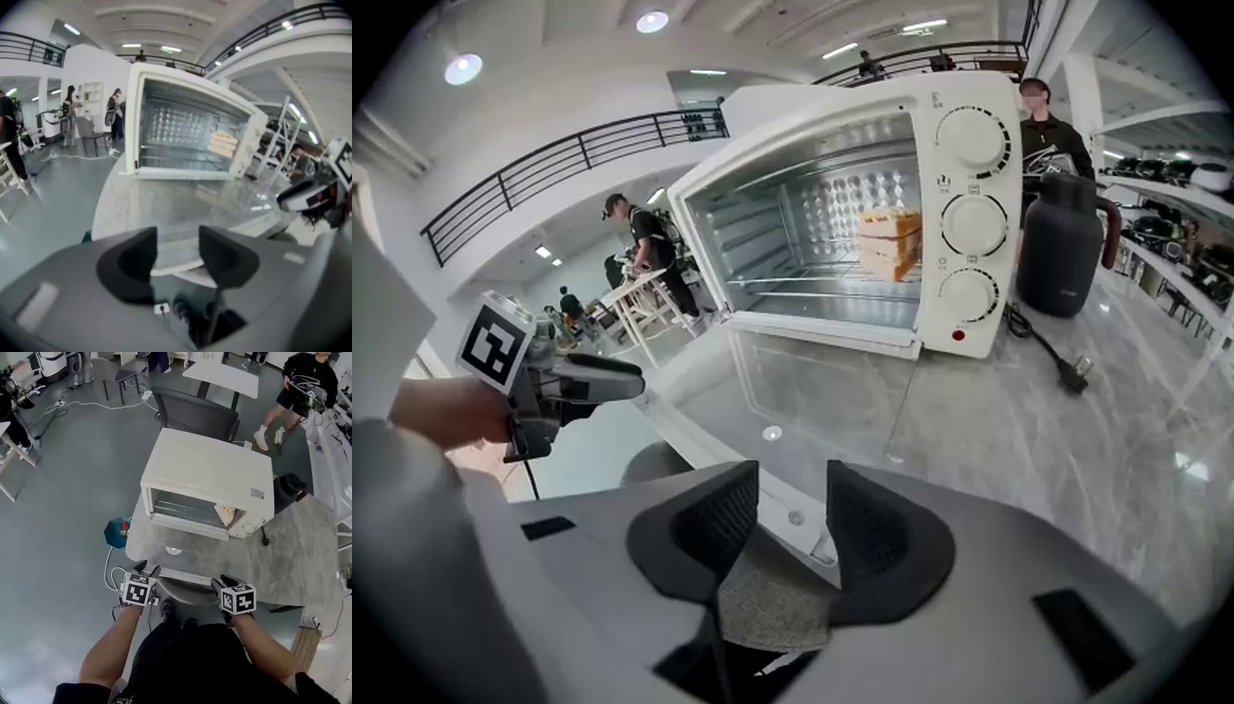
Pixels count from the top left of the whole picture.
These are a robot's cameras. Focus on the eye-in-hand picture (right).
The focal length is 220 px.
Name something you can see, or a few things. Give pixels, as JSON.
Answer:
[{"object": "handle", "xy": [797, 516]}, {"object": "plug", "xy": [1073, 370]}]

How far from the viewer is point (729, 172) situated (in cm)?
21.1

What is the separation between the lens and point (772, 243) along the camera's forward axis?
1.467 feet

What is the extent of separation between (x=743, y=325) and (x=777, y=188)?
31.7 centimetres

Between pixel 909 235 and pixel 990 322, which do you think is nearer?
pixel 990 322

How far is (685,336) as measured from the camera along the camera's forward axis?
224.9 centimetres

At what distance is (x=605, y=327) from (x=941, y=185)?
4.71 metres

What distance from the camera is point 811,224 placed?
453 millimetres

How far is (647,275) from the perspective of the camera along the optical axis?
5.552ft

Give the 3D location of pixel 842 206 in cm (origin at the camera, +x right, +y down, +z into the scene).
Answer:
(10.0, -29.4, 38.9)

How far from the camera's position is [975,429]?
16.1cm

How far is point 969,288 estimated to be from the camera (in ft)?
0.51

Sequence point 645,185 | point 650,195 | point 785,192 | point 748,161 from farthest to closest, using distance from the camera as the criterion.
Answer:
1. point 650,195
2. point 645,185
3. point 785,192
4. point 748,161

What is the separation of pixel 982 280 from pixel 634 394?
350 mm

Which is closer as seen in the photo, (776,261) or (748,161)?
(748,161)

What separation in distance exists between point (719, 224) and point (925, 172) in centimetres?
31.6

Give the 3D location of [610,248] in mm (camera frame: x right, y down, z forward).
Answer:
(-5896, -3366, 5459)

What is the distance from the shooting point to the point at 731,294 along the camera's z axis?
1.259 feet
